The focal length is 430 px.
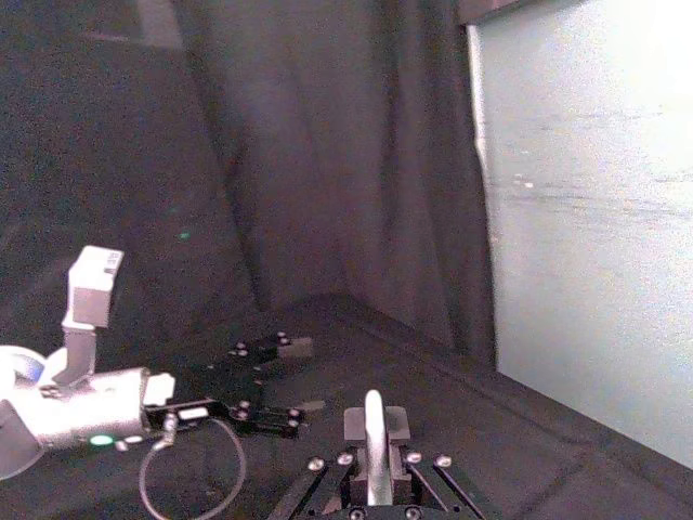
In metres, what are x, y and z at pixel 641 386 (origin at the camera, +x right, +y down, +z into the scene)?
(0.485, 0.206, 0.693)

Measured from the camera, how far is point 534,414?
1.534 ft

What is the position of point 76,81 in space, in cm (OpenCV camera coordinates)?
(-40.2, -26.7, 63.0)

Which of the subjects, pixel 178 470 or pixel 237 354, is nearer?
pixel 237 354

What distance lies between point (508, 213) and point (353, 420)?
76.0cm

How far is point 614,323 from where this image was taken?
700 mm

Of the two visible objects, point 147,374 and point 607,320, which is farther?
point 607,320

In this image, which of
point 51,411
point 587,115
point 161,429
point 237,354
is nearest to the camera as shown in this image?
point 51,411

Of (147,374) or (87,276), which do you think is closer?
(87,276)

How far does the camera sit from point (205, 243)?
2.485 feet

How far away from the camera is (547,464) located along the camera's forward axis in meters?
0.415

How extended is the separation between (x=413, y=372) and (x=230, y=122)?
1.648ft

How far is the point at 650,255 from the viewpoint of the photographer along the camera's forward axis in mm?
619

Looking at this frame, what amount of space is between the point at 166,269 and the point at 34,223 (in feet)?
0.672

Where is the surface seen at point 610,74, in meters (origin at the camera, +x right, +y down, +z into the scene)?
(0.370, -0.261, 0.591)

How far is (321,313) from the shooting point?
0.758 metres

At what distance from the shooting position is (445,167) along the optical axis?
811mm

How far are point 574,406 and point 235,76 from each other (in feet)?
2.858

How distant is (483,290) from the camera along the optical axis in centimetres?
90.0

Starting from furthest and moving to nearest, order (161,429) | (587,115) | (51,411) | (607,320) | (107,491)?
(607,320) → (587,115) → (107,491) → (161,429) → (51,411)

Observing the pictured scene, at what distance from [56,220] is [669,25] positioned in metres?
0.893

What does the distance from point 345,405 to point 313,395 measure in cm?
5.3

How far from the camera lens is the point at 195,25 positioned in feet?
2.192
